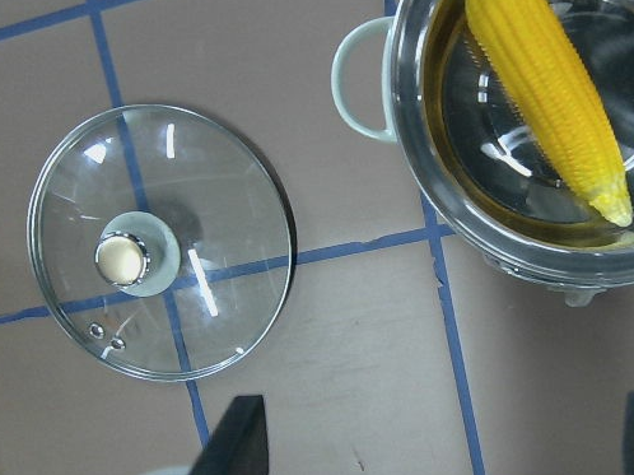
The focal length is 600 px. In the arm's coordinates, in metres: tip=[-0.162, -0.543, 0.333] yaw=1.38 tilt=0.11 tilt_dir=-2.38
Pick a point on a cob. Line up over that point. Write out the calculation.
Cob: at (516, 28)
Where the gripper would land: (461, 254)
Offset right in the picture ≈ 0.035 m
Offset up in the picture ≈ 0.150 m
Picture right, in the arm's axes = (cos(yaw), sin(yaw)) = (cos(1.38), sin(1.38)) = (0.190, 0.982)
Picture up, in the arm's axes = (-sin(yaw), cos(yaw)) = (-0.982, 0.190)
Move = offset right × picture right + offset up × picture up = 0.035 × (0.190, 0.982) + 0.150 × (-0.982, 0.190) = (-0.141, 0.063) m
Goal = tip + move = (-0.162, -0.543) + (-0.141, 0.063) = (-0.303, -0.480) m
Length of the move = √((-0.141)² + 0.063²) = 0.154 m
Lined up before moving (within 0.02 m)? 0.154 ≥ 0.02, so no
